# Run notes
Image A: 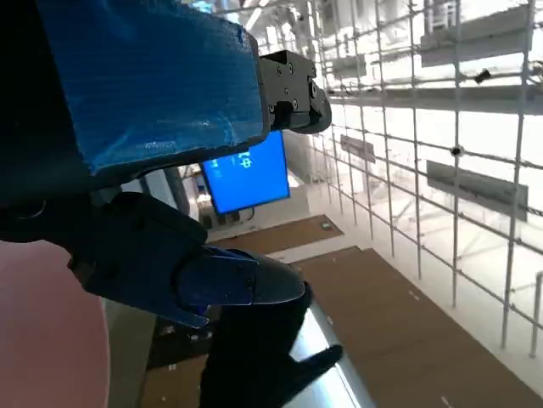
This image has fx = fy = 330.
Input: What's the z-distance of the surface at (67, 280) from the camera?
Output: roughly 237 millimeters
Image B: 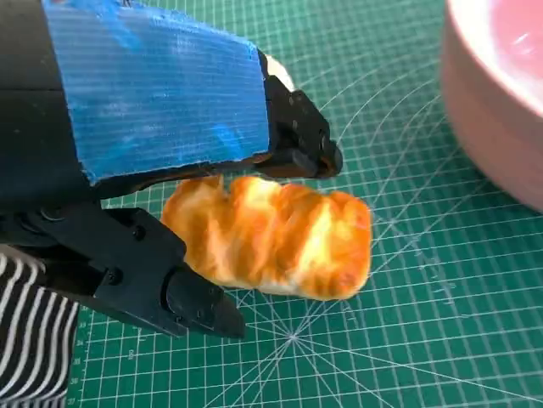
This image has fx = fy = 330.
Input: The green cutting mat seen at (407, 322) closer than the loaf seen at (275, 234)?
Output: no
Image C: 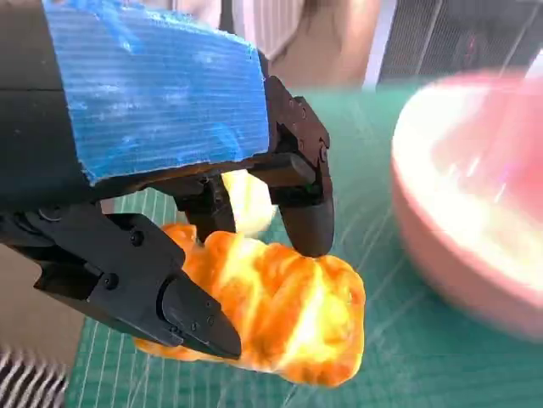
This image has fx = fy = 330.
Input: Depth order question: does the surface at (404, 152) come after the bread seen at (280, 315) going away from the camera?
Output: yes
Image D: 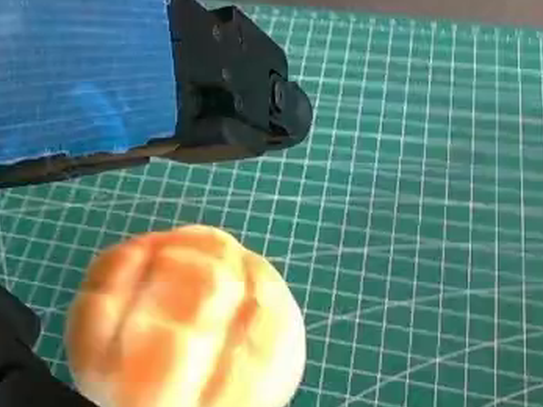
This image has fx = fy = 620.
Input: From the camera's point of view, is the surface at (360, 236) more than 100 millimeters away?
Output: yes
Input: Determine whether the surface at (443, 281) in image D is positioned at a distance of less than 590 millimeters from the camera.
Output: yes
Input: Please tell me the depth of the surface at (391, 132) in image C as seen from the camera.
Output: roughly 369 millimeters
